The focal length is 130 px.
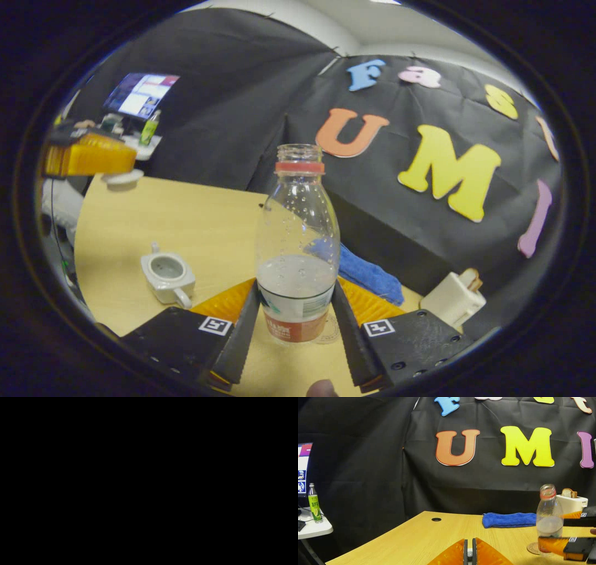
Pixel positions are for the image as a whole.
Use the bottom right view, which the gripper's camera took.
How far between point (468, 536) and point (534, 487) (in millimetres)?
491

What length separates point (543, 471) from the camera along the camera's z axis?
58.0cm

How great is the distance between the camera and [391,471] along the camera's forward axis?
33.87 inches

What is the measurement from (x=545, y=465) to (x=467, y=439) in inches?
20.90

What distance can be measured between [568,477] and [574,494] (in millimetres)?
169

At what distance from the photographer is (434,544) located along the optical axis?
372mm

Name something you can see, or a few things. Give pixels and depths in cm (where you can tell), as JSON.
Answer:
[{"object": "white toaster", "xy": [570, 503], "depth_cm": 37.7}, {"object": "wooden table", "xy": [408, 549], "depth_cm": 33.2}, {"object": "green bottle", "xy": [312, 503]}, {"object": "round coaster", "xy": [534, 548], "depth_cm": 27.8}, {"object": "blue towel", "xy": [508, 519], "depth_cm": 53.7}]

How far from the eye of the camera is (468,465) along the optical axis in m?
0.77

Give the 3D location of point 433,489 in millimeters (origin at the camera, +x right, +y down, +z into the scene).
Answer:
(-91, 60, 849)

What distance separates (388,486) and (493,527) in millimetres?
732

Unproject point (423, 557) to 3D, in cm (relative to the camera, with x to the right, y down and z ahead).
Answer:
(-7.8, 23.8, 29.4)

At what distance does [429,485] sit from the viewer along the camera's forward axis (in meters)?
0.86

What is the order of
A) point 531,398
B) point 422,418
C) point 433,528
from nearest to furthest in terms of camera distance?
point 433,528 < point 531,398 < point 422,418

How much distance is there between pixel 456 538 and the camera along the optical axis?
0.42m

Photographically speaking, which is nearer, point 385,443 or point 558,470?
point 558,470

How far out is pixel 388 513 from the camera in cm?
81.4

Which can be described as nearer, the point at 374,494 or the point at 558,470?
the point at 558,470

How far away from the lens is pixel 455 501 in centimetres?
79.2
